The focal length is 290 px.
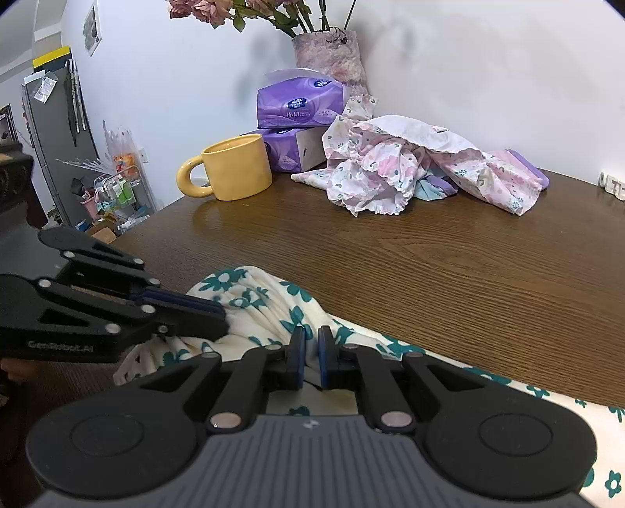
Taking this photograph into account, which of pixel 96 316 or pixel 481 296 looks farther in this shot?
pixel 481 296

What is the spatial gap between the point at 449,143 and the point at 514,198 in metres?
0.099

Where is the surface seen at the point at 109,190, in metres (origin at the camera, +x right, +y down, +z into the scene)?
(-1.149, -0.418, 1.329)

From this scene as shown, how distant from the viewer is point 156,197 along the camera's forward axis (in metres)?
1.495

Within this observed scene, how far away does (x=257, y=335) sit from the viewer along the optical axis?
157mm

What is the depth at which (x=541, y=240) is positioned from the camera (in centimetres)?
22.7

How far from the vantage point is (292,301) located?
0.169 m

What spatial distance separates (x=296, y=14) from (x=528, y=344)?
1.943 feet

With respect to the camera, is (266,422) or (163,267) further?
(163,267)

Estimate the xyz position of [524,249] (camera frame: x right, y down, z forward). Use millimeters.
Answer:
(200, -14, 221)

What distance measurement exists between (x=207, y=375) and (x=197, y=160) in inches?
15.34

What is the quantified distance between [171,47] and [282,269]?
1.064m

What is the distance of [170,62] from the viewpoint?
0.802 meters

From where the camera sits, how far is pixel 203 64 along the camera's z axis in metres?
0.733

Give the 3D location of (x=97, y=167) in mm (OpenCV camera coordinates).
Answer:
(-1407, -638, 1450)

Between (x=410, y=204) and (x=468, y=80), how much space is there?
1.056 ft

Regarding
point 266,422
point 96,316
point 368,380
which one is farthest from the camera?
point 96,316

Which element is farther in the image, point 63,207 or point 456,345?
point 63,207

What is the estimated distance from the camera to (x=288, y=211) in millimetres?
346

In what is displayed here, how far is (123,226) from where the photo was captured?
1510 mm

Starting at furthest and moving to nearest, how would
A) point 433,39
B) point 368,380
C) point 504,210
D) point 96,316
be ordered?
1. point 433,39
2. point 504,210
3. point 96,316
4. point 368,380

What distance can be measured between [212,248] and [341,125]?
24.3cm

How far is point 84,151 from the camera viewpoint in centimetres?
185.3
